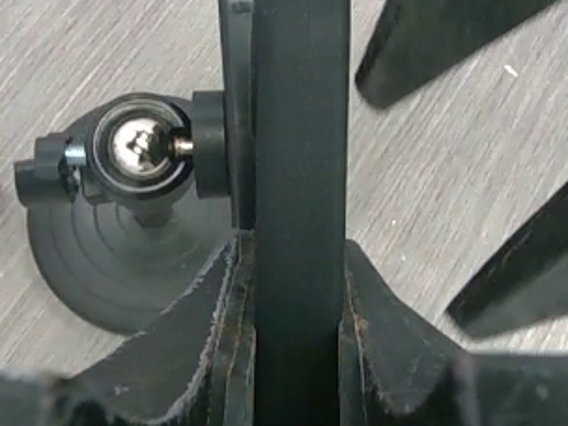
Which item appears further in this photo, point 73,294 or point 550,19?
point 550,19

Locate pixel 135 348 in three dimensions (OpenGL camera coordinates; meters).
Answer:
(-0.017, -0.016, -0.088)

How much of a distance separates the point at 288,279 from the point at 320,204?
0.012 meters

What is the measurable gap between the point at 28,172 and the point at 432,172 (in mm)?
235

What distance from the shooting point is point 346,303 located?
106mm

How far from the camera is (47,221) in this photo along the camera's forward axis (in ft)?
1.127

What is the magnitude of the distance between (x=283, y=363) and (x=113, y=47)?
0.317 metres

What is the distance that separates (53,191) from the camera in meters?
0.183

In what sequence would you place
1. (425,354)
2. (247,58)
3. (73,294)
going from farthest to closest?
(73,294) → (247,58) → (425,354)

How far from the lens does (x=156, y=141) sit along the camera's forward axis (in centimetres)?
17.6

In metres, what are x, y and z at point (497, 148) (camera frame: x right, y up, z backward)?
(0.111, 0.034, -0.376)

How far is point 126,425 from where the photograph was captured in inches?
1.70

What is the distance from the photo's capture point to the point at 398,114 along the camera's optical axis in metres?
0.381

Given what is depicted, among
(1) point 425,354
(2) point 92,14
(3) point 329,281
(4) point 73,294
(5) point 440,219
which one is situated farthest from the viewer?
(2) point 92,14

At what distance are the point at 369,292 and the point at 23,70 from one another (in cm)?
32.7

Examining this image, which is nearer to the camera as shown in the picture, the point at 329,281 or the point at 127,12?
the point at 329,281

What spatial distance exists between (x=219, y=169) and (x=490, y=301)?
0.069 m

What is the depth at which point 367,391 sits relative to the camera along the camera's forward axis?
0.248 feet

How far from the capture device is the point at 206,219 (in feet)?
1.139

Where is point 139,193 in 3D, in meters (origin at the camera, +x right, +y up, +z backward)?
(-0.034, 0.005, -0.176)

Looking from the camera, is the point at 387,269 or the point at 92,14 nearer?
the point at 387,269

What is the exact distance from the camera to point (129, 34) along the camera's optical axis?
39.2cm

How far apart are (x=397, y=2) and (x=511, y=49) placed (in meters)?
0.256
